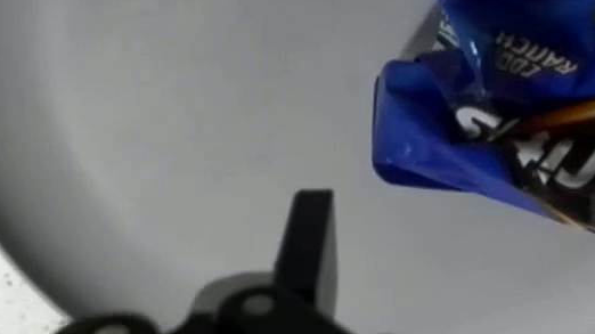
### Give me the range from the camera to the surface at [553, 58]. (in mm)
around 193 mm

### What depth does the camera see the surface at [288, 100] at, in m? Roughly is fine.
around 0.27 m

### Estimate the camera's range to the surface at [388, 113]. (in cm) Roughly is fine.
around 22 cm

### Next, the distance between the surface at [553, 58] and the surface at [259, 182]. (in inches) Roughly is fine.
around 5 in

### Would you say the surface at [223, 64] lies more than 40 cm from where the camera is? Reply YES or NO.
NO

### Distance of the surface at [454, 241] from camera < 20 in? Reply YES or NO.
YES

